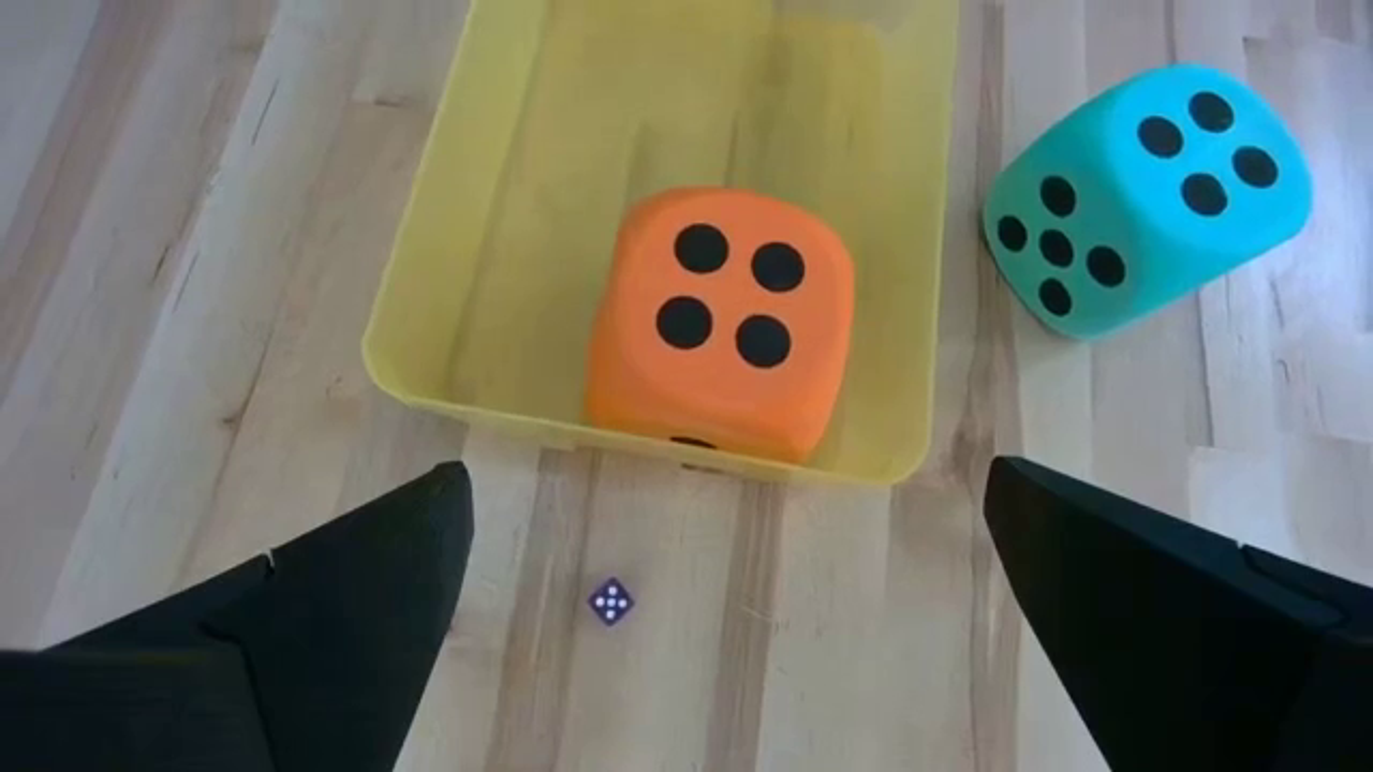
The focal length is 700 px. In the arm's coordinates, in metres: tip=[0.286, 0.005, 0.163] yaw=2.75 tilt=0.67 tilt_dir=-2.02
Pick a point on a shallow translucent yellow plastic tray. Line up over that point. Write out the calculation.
Shallow translucent yellow plastic tray: pixel (462, 301)
Going straight down, the gripper lands at: (686, 567)
Error right in the image ≈ -0.094 m
Error up in the image ≈ 0.108 m
Image right, in the arm's axes = (cos(yaw), sin(yaw)) = (cos(2.75), sin(2.75)) = (-0.924, 0.382)
Image up, in the arm's axes = (-sin(yaw), cos(yaw)) = (-0.382, -0.924)
Move = error right × image right + error up × image up = -0.094 × (-0.924, 0.382) + 0.108 × (-0.382, -0.924) = (0.046, -0.136) m
Goal = tip + move = (0.286, 0.005) + (0.046, -0.136) = (0.332, -0.131) m
Length of the move = √(0.046² + (-0.136)²) = 0.144 m
Already lined up (within 0.02 m)? 0.144 ≥ 0.02, so no
